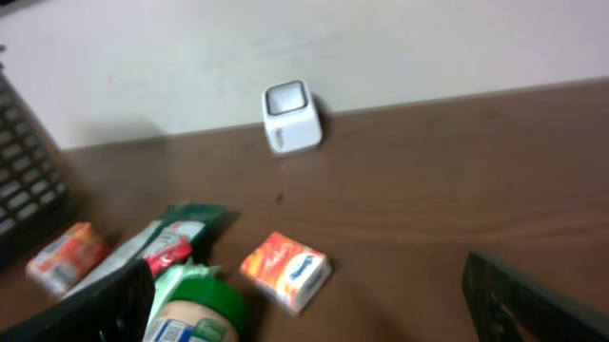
point <21, 148> minus point <533, 180> depth	0.138m
farther from camera (point <158, 28> vs point <408, 200>)	point <158, 28>
estimated depth of point <138, 147>	0.767m
point <193, 237> depth	0.358m
point <21, 148> / point <408, 200> distance	0.571m
Euclidean point <158, 28>–point <586, 238>	0.741m
point <586, 238> distance from lens	0.261m
Distance (point <193, 237>, point <138, 147>)	0.514m
